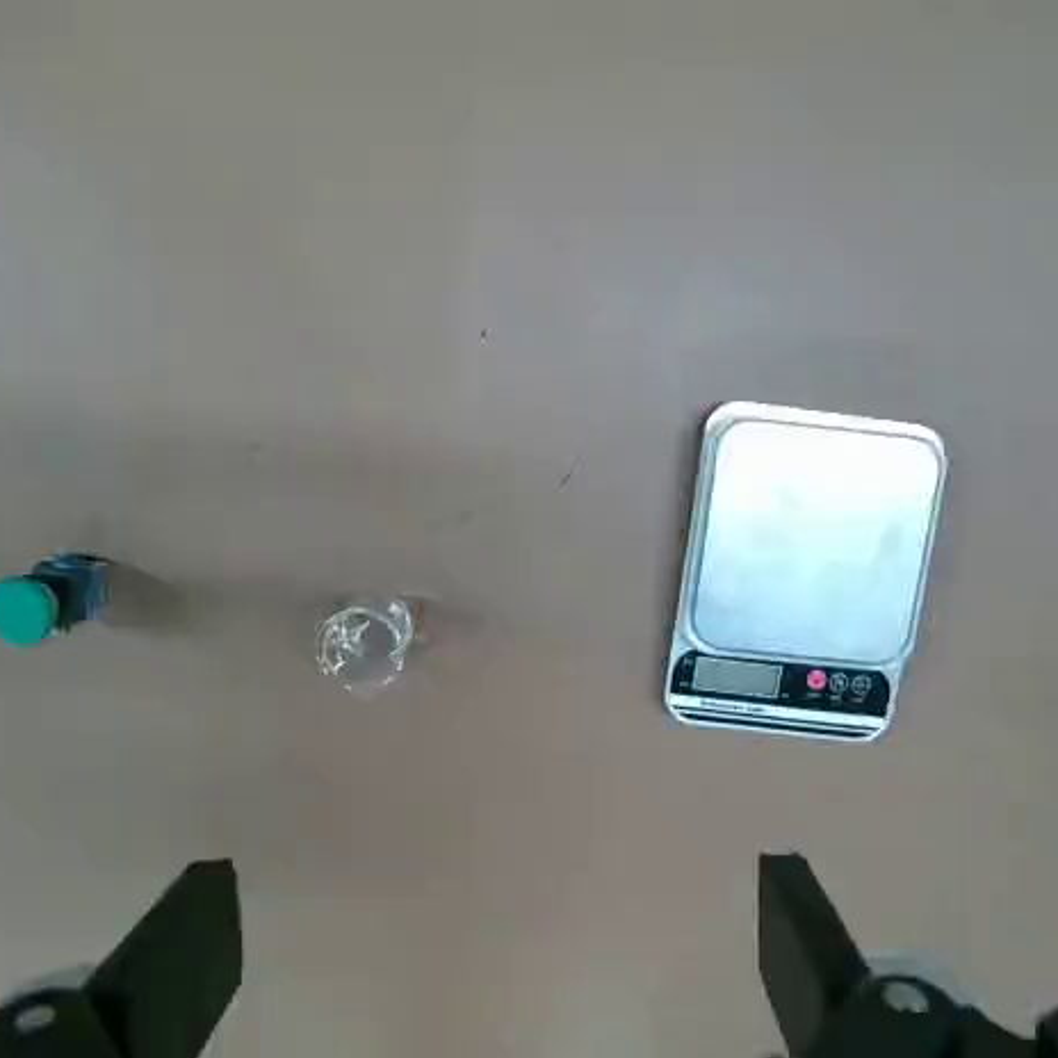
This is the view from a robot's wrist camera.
Tell me if the white electronic scale is wider than 80 mm. Return JSON. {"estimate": true}
In this picture, how far from the camera is the measuring cup? (Unit: mm) No need to be exact. Return JSON. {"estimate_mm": 565}
Measure how far the green button @ (26, 607) and the measuring cup @ (365, 646) are from each other. (Unit: mm) No need to be exact. Return JSON. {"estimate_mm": 191}
please estimate depth for the green button
(Unit: mm) No need to be exact. Return JSON. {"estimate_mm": 481}
I want to know how far the white electronic scale is from the camera. (Unit: mm) No need to be exact. Return JSON. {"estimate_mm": 529}
